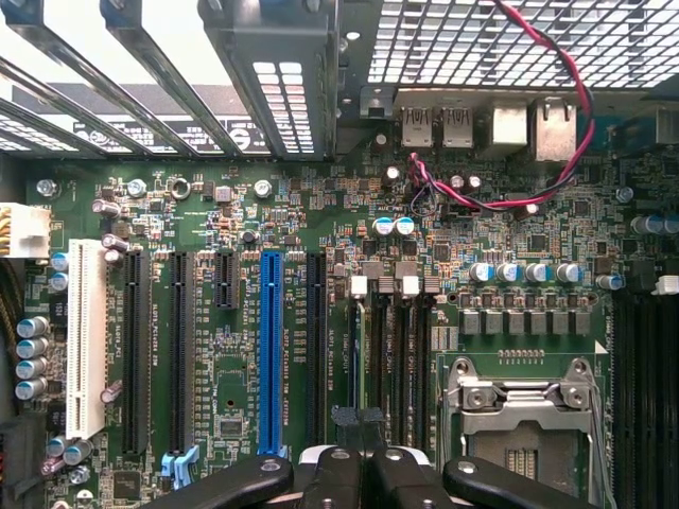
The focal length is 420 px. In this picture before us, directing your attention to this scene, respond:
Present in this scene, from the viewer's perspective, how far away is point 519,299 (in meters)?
0.20

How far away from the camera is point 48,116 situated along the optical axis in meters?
0.14

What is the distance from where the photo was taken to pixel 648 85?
6.27 inches

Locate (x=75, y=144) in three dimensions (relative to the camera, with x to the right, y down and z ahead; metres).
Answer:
(-0.111, -0.048, 0.174)

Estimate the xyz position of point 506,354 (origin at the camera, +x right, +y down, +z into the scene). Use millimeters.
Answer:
(79, 45, 196)

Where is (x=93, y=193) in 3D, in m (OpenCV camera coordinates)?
(-0.115, -0.031, 0.194)

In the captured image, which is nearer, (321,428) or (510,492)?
(510,492)

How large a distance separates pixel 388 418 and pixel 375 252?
7.7 cm

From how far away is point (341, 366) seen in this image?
0.20m

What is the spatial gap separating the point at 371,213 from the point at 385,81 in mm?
60

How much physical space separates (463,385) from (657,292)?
3.77 inches

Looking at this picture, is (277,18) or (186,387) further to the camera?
(186,387)

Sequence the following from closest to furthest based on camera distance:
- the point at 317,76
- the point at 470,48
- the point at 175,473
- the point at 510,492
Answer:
the point at 510,492 → the point at 317,76 → the point at 470,48 → the point at 175,473

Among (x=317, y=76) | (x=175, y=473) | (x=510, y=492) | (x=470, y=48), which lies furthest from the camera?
(x=175, y=473)

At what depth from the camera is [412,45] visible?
0.433 feet

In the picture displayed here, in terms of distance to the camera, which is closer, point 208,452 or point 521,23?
point 521,23

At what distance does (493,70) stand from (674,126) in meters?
0.09

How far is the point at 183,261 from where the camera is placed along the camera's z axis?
0.19 metres

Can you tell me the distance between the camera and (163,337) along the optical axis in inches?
7.63

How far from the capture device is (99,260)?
7.31 inches

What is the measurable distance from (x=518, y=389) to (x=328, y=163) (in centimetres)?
13.8

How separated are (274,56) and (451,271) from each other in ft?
0.43

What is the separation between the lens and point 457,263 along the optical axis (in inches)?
7.75
